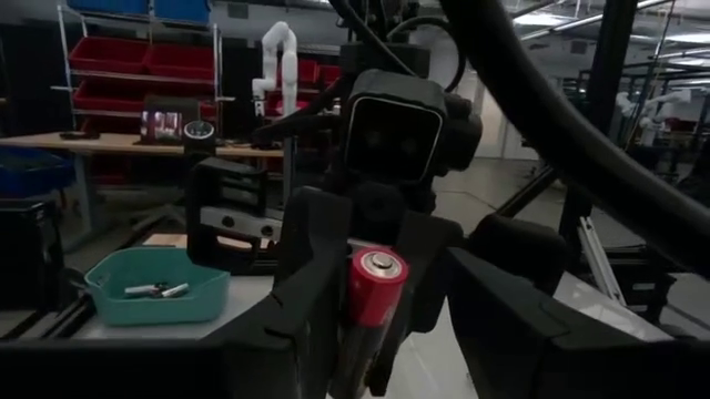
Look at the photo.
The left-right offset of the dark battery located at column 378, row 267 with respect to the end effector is 0.5 cm to the left.
